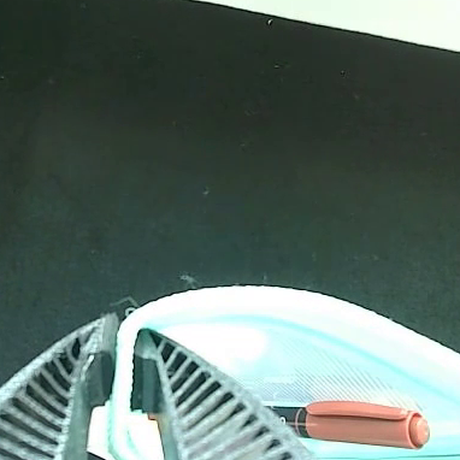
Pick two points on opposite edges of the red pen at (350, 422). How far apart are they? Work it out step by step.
Real size: about 1.2 cm
Opposite edges: (349, 443), (353, 401)
Size in pixels = sqrt((353 - 349)^2 + (443 - 401)^2) = 42 px
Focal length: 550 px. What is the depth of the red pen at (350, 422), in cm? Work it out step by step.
Depth = focal length * real size / size in pixels = 550 * 1.2 / 42 = 15.7 cm
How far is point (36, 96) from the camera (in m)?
0.31
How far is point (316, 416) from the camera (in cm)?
17.0
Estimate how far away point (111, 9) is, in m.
0.32
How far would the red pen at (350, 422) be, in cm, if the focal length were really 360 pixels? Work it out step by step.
Depth = focal length * real size / size in pixels = 360 * 1.2 / 42 = 10.3 cm
